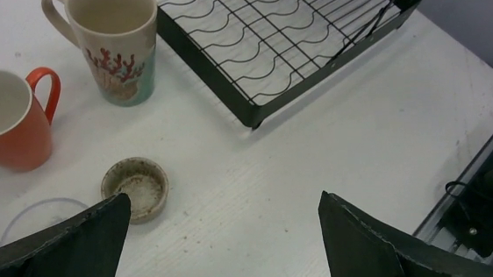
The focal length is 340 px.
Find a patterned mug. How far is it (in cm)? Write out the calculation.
Position in the image: (110, 10)
Edge pixels: (83, 54), (155, 2)
Size in pixels = √((155 − 83)² + (54 − 2)²) = 89 px
Real size ≈ 9.8 cm
Depth = focal length × real size / size in pixels = 340 × 9.8 / 89 = 37.4 cm
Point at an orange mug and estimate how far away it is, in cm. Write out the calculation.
Position in the image: (2, 122)
Edge pixels: (7, 72), (7, 167)
Size in pixels = 167 − 72 = 95 px
Real size ≈ 10.1 cm
Depth = focal length × real size / size in pixels = 340 × 10.1 / 95 = 36.1 cm
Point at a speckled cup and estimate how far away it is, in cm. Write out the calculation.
Position in the image: (136, 176)
Edge pixels: (113, 166), (162, 210)
Size in pixels = √((162 − 113)² + (210 − 166)²) = 66 px
Real size ≈ 7.4 cm
Depth = focal length × real size / size in pixels = 340 × 7.4 / 66 = 38.1 cm
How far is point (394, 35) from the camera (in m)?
0.61
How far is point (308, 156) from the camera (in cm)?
47.2
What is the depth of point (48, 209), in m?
0.39
